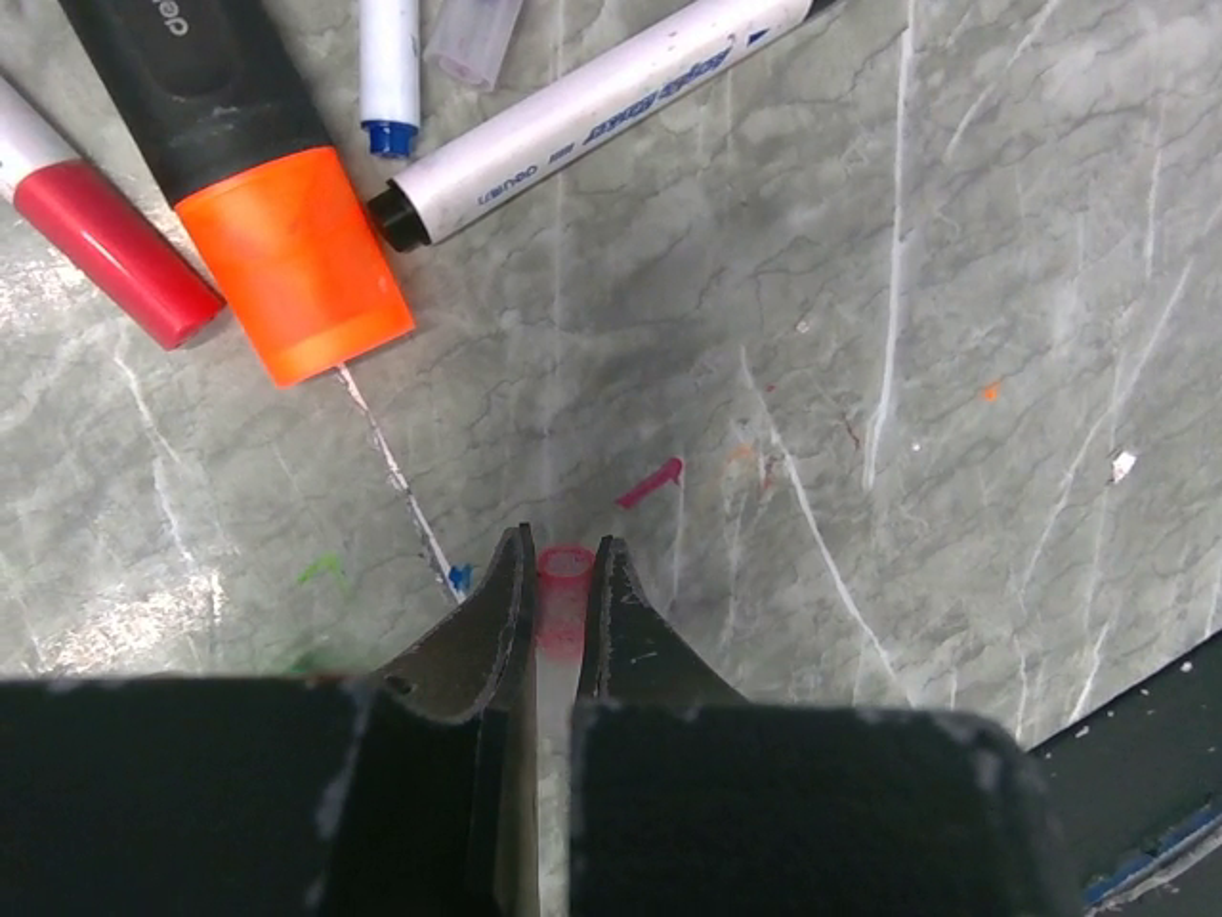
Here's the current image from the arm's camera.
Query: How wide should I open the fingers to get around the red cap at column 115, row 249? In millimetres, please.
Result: 12 millimetres
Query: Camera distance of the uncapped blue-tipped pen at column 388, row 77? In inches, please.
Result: 4.9 inches
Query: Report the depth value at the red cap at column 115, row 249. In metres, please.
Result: 0.117 metres
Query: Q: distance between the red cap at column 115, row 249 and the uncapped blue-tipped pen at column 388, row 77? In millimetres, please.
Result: 52 millimetres
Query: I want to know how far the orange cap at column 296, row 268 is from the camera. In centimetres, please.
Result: 12.0 centimetres
